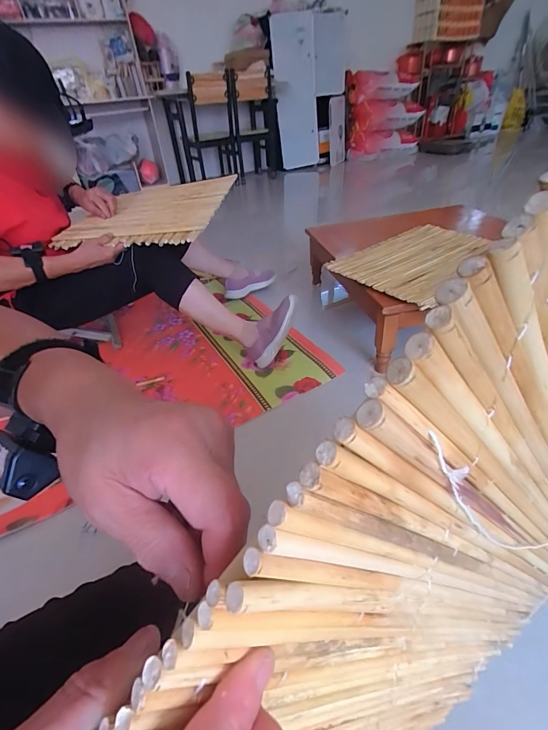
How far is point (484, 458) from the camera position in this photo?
148 mm

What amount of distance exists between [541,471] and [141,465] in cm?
20.9

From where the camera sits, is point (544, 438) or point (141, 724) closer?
point (141, 724)

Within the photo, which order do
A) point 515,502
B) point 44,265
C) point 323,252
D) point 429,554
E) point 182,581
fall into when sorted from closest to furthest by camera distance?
point 182,581
point 429,554
point 515,502
point 44,265
point 323,252

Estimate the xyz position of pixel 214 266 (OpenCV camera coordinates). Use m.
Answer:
(-0.245, -0.403, 1.419)

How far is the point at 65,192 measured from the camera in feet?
3.601

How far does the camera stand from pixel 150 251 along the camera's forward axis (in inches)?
38.10

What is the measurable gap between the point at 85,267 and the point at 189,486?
91.7cm

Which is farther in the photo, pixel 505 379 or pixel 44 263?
pixel 44 263

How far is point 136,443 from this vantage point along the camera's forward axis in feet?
0.472

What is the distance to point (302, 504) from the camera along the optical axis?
0.329 ft

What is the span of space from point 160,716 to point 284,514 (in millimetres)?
77

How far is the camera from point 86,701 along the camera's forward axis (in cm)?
11.2

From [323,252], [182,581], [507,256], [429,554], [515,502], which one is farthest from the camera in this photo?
[323,252]

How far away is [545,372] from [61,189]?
1.347m

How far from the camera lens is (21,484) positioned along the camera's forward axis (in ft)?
0.728

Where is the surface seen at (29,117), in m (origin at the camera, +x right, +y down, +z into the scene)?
(-0.619, -0.627, 0.879)

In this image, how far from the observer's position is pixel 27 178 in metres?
0.952

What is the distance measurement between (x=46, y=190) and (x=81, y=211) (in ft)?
0.343

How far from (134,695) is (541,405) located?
0.183m

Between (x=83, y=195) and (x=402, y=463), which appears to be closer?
(x=402, y=463)

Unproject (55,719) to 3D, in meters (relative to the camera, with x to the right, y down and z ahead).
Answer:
(-0.067, 0.108, 0.108)

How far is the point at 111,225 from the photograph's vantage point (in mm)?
988
